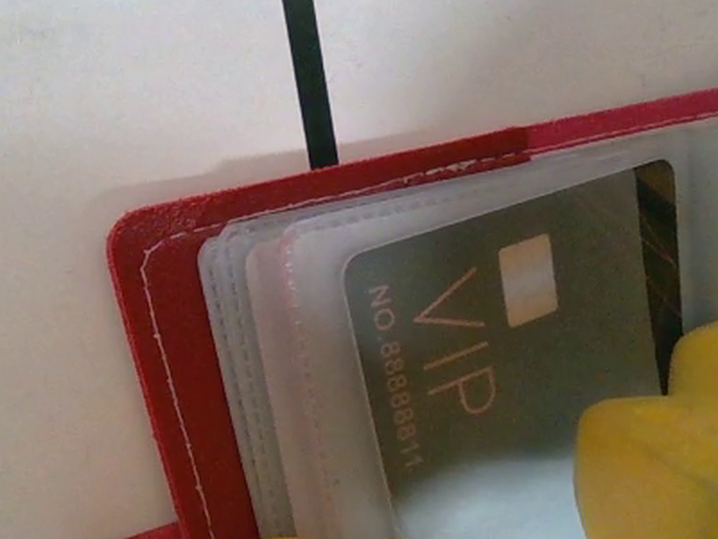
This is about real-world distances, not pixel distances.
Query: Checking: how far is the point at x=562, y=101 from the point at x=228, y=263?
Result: 0.054 metres.
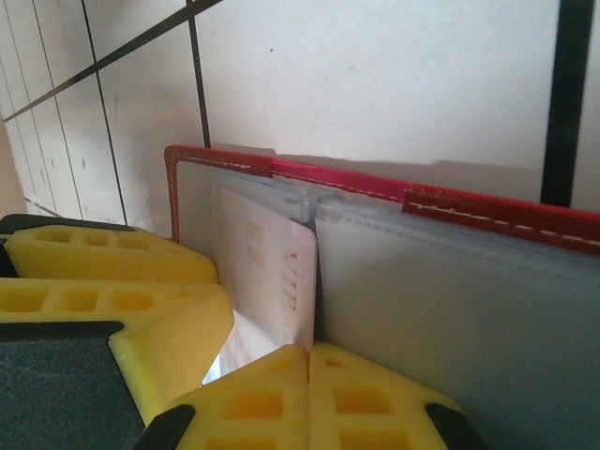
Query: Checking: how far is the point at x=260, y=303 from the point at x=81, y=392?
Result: 0.047 metres.
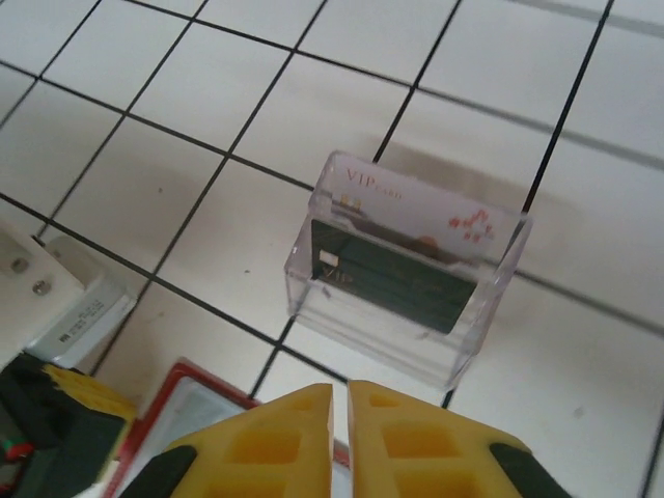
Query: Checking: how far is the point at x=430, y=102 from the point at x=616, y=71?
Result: 0.124 metres.
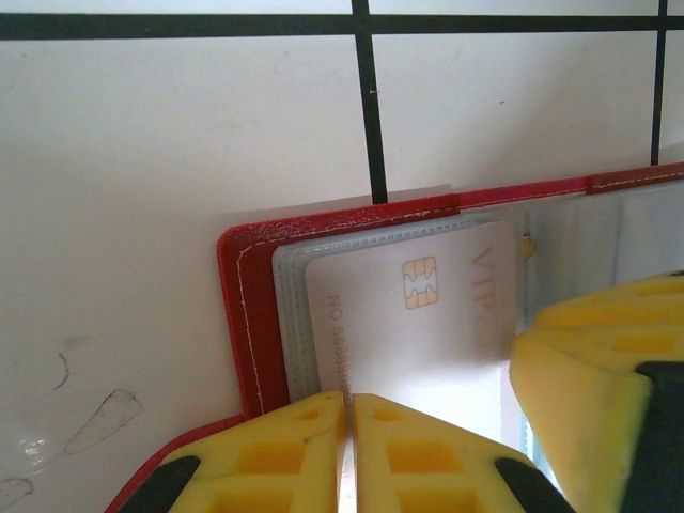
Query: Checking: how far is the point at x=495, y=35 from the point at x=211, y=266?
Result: 0.087 metres.
